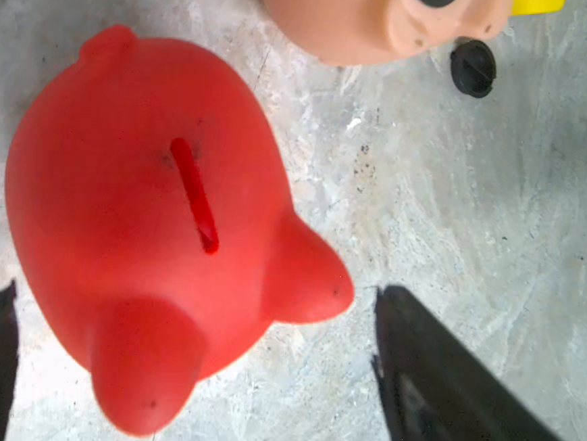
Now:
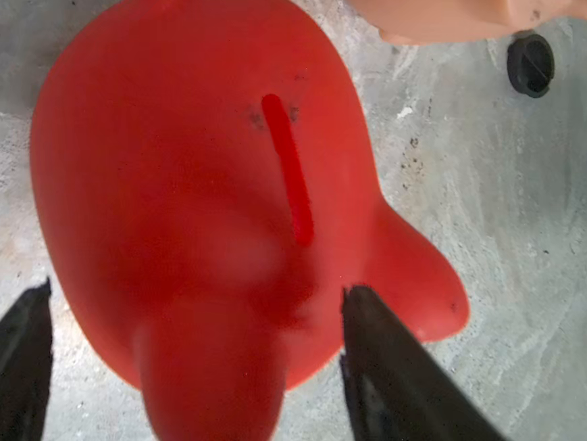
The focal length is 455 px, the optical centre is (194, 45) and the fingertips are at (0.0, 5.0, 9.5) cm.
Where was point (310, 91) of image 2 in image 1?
[212, 131]
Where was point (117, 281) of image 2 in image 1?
[71, 293]
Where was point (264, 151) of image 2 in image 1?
[174, 184]
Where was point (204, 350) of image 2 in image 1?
[131, 336]
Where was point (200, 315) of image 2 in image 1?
[129, 311]
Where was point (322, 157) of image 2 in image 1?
[224, 183]
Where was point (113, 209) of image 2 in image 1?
[64, 235]
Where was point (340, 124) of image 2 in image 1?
[246, 153]
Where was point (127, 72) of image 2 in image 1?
[71, 126]
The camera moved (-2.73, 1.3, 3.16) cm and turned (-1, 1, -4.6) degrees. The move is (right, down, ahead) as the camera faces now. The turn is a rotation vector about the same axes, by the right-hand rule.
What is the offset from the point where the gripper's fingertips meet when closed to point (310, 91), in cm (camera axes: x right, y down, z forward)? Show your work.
In image 1: (212, 131)
Lens distortion: small
With the camera's turn undone = (212, 131) rotated by (1, -1, 4.6) degrees = (197, 124)
Shift in x = 197 − 310 = -113 px
Pixels from centre = 197 − 194 = 3 px
Depth = (focal length × move right − pixels from centre × move ahead) / shift = (455 × (-2.73) − 3 × 3.16) / (-113) = (-1242.15 − 9.48) / (-113) = -1251.63 / (-113) = 11.1 cm
Right of the camera = (x − centre x) × depth / focal length = (310 − 194) × 11.1 / 455 = 2.8 cm
Down from the camera = (y − centre y) × depth / focal length = (91 − 45) × 11.1 / 455 = 1.1 cm
Offset = (right, down, depth) − fingertips = (2.8, 1.1, 11.1) − (0.0, 5.0, 9.5) = (2.8, -3.9, 1.6) cm
Between the fingers? no
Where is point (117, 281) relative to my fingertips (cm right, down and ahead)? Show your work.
In image 1: (71, 293)
Lens distortion: small
With the camera's turn undone = (71, 293) rotated by (1, -1, 4.6) degrees = (44, 273)
Shift in x = 44 − 117 = -73 px
Pixels from centre = 44 − 194 = -150 px
Depth = (focal length × move right − pixels from centre × move ahead) / shift = (455 × (-2.73) − (-150) × 3.16) / (-73) = (-1242.15 − (-474)) / (-73) = -768.15 / (-73) = 10.5 cm
Right of the camera ≈ -1.8 cm
Down from the camera ≈ 5.1 cm
Offset = (right, down, depth) − fingertips = (-1.8, 5.1, 10.5) − (0.0, 5.0, 9.5) = (-1.8, 0.1, 1.0) cm
Between the fingers? maybe
